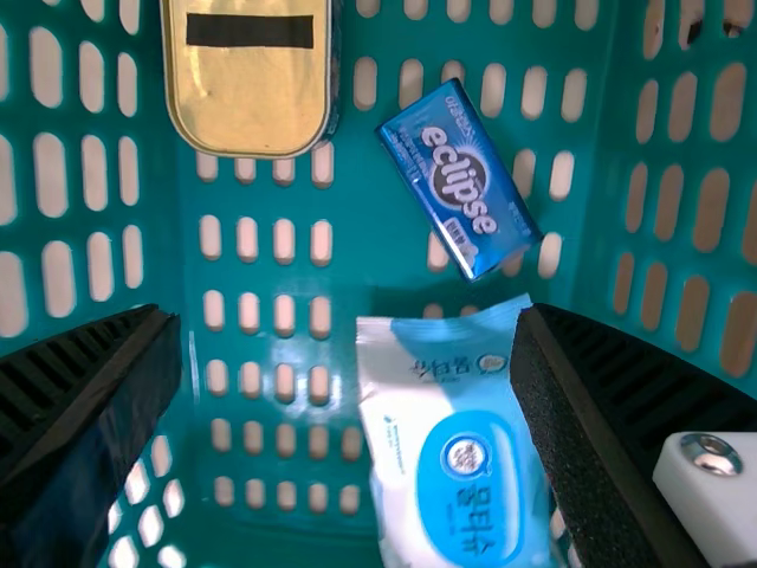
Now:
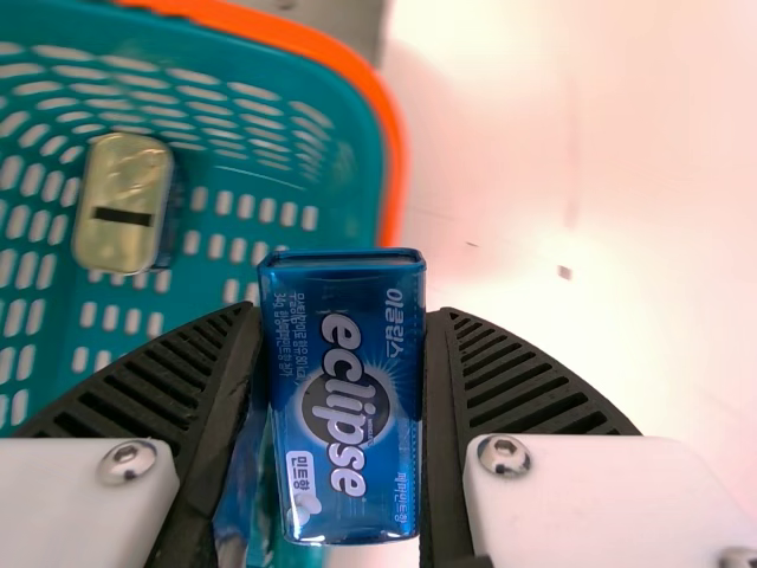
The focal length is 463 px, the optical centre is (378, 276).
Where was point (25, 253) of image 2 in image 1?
[83, 141]
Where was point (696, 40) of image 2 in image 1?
out of view
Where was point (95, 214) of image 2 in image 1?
[191, 34]
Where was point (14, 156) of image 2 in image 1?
out of view
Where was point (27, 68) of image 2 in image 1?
out of view
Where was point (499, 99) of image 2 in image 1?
out of view
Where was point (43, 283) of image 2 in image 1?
[130, 194]
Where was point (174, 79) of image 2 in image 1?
out of view
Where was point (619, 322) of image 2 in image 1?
out of view
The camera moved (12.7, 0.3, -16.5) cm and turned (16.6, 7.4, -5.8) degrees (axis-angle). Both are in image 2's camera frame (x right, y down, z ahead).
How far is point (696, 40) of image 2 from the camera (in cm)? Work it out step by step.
Match in image 1: out of view, so can't triangulate
Depth by eye ≈ 27.9 cm
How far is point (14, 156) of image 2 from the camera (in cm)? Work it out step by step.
Match in image 1: out of view, so can't triangulate
Depth by eye ≈ 29.6 cm
